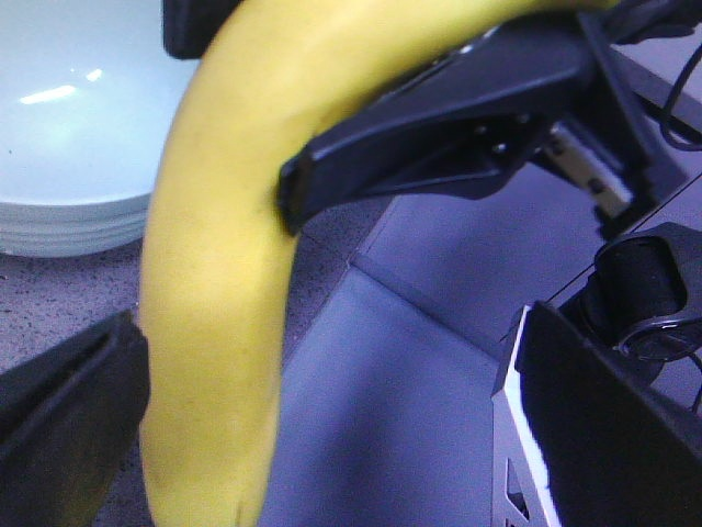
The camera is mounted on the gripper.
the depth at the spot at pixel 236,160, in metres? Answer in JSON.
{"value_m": 0.120}
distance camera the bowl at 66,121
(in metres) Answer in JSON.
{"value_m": 0.357}
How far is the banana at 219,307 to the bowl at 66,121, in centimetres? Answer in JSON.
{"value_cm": 29.2}
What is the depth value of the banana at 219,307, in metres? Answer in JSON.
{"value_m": 0.129}
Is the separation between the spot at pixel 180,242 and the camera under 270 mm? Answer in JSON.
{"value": true}
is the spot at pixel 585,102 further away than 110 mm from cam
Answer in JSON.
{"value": true}
